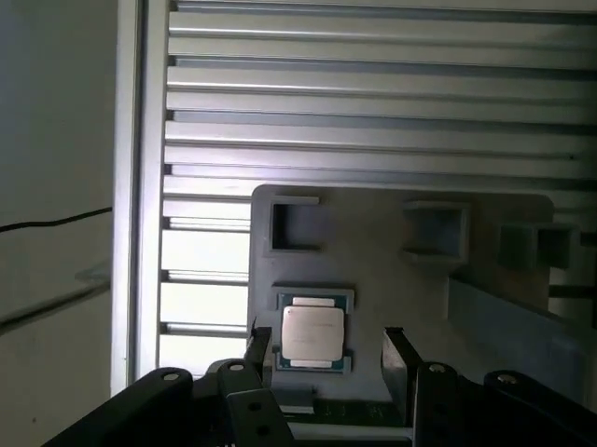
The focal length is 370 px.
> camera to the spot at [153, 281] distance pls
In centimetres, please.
27.5 centimetres
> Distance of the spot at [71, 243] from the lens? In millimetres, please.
1120 millimetres
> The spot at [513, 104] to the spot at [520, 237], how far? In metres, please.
0.101 metres
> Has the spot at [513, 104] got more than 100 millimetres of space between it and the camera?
Yes
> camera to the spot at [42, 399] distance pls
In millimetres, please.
1147 millimetres
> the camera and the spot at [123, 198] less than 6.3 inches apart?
No
